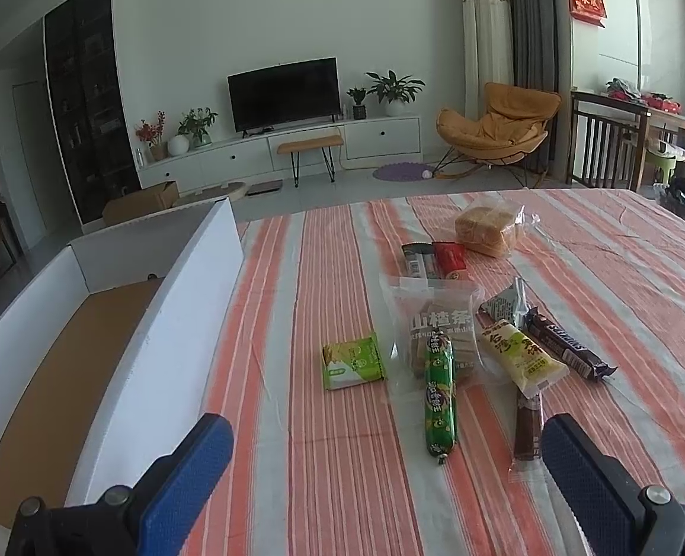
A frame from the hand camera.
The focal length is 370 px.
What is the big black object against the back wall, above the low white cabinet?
It is a flat-screen television.

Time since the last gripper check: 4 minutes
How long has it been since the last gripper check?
4 minutes.

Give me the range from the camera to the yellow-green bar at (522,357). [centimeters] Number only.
25.6

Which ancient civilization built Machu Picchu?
The Inca civilization built Machu Picchu in the 15th century.

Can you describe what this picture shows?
A gripper faces a striped cloth with several packaged snacks and an open white box on it, with a living room in the background.

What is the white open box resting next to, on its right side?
It is next to the packaged snacks laid out on the striped cloth.

